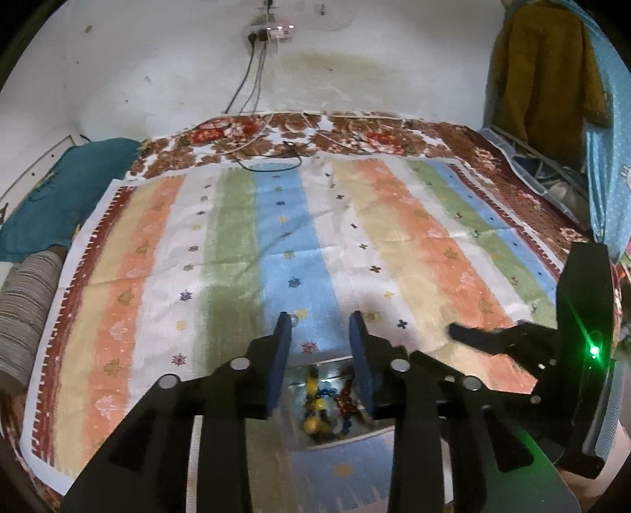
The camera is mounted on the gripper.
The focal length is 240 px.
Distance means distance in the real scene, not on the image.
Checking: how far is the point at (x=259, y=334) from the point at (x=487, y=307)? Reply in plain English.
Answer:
Best guess: 40.2 centimetres.
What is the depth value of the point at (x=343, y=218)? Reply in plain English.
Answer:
I'd say 50.4 centimetres.
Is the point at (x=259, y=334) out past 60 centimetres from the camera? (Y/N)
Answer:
N
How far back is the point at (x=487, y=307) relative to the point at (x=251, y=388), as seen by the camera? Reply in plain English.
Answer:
29.5 centimetres farther.
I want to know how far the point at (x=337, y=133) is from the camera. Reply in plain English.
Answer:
Maybe 82.1 centimetres.
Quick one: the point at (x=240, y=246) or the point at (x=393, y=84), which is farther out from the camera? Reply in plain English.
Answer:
The point at (x=393, y=84) is further away.
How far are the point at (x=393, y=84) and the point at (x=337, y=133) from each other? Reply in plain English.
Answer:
It comes to 39.0 centimetres.
